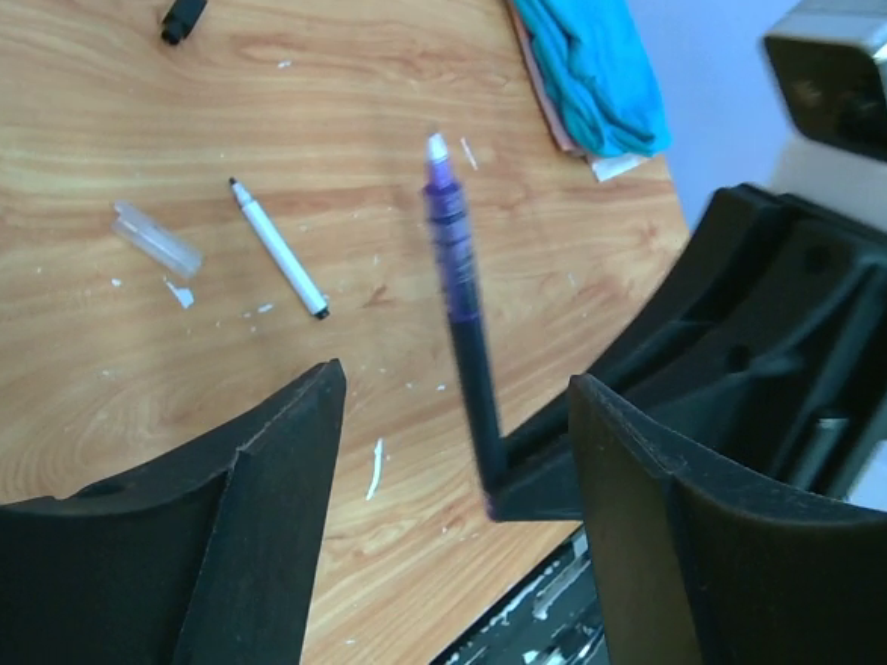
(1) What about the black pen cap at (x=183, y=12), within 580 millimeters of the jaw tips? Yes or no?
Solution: yes
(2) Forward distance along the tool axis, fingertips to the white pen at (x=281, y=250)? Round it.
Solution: 14 centimeters
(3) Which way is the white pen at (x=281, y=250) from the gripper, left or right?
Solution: left
